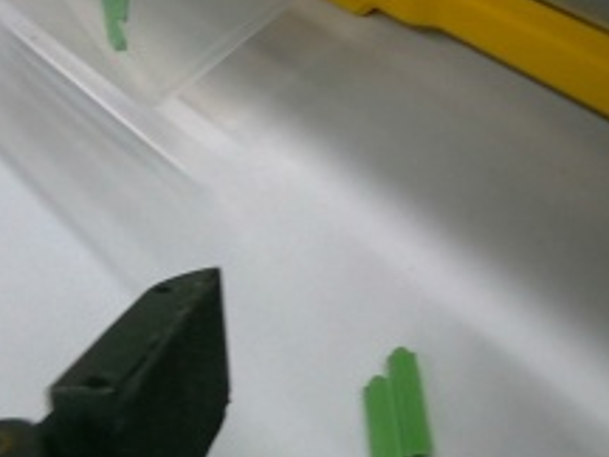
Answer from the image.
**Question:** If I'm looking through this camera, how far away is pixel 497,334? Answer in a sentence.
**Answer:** Pixel 497,334 sits about 0.138 meters away.

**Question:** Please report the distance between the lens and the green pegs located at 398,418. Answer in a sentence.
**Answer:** It's roughly 0.130 meters from the lens.

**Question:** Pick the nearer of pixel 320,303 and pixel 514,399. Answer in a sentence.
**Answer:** Pixel 514,399 is nearer the lens.

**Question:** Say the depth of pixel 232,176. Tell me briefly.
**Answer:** 0.183 meters from the camera.

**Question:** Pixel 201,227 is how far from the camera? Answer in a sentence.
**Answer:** I'd estimate 0.174 meters.

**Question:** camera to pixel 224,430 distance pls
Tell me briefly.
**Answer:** About 0.140 meters from the camera.

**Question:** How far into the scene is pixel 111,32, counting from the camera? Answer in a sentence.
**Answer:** It's about 0.150 meters away.

